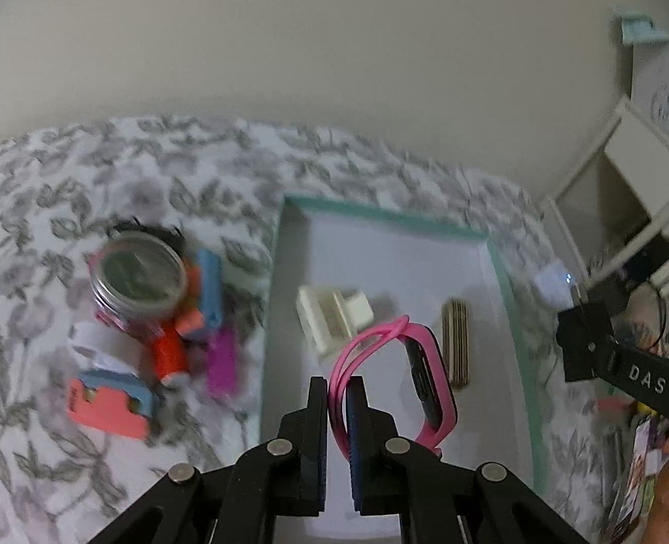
Operator: Would you say the spot at (396, 398) lies more than 400 millimetres from where the camera is?
Robot: no
Operator: Compute the depth of the spot at (447, 257) in camera coordinates. In millimetres, please.
Robot: 326
Operator: I'd like the distance from the camera to the spot at (126, 164). In millimetres, please.
Robot: 309
Operator: What depth does the camera see the spot at (509, 467) at? In millimetres, please.
Robot: 208
Operator: What's the range from the camera to the spot at (262, 240)? In millimetres, please.
Robot: 282
Operator: Which is the more distant of the spot at (541, 248) and the spot at (426, 324)?
Robot: spot at (541, 248)
